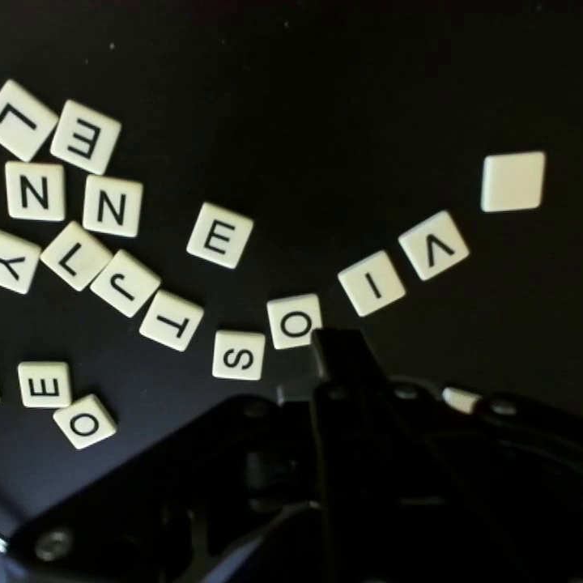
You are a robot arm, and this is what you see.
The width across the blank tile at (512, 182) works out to 0.8 inches.
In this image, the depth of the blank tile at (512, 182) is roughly 7.9 inches.
